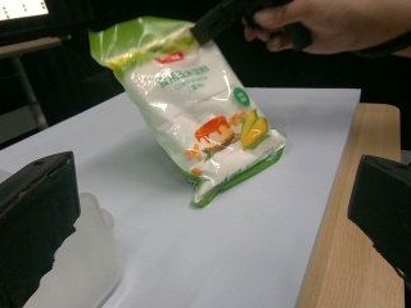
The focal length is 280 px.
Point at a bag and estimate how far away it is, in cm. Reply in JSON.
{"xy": [198, 109], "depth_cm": 30.6}
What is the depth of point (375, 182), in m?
0.079
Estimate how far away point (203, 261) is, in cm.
21.5
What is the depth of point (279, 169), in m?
0.307
